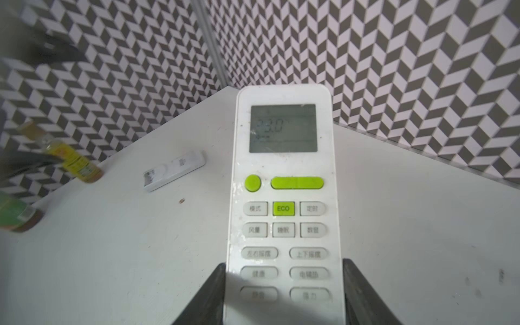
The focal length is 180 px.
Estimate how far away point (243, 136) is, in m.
0.100
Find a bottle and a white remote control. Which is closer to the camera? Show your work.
Bottle: at (78, 165), depth ≈ 43.3 cm
White remote control: at (284, 267), depth ≈ 8.4 cm
Compare the depths: 8.4 < 43.3
Closer to the camera: white remote control
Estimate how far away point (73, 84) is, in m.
0.470
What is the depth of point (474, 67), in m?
0.268
